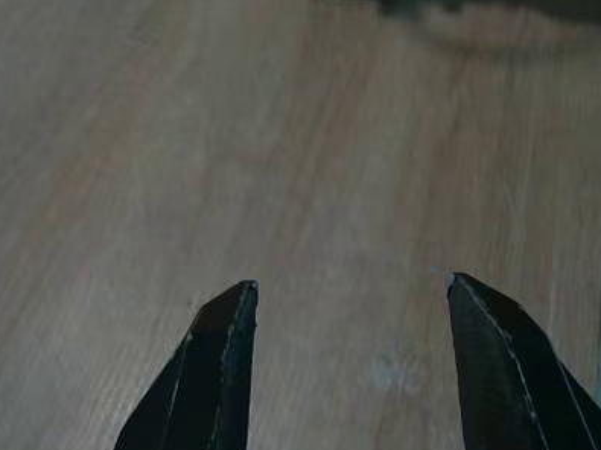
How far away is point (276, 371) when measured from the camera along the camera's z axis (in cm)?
22.9

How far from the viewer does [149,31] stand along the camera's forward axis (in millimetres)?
303

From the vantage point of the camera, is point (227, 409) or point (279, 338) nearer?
point (227, 409)

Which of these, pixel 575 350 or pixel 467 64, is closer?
pixel 575 350

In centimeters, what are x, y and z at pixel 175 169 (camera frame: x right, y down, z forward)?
(-5.3, -2.4, 26.5)

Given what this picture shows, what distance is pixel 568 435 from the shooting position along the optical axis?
0.071m

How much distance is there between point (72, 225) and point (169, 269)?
4.4 centimetres

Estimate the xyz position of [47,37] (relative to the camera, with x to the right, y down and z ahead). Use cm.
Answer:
(-12.2, -9.1, 29.7)

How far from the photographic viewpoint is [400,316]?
241mm

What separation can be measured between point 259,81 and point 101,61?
76 millimetres

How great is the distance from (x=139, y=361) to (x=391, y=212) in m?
0.117

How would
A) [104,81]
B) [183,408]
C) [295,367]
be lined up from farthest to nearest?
1. [104,81]
2. [295,367]
3. [183,408]

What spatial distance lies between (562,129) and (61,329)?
0.232 m

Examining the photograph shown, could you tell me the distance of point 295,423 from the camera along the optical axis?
22.0 centimetres

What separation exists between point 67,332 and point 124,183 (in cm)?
6.7

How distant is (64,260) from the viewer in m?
0.240

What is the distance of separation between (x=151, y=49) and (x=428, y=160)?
142 mm

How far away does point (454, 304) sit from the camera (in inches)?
4.21

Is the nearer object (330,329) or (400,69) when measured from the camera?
(330,329)

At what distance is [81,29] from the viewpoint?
0.301m

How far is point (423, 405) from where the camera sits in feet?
0.743

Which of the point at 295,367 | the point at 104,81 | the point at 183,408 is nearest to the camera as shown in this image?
the point at 183,408

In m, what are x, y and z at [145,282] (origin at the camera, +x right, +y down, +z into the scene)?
(-0.059, 0.022, 0.239)
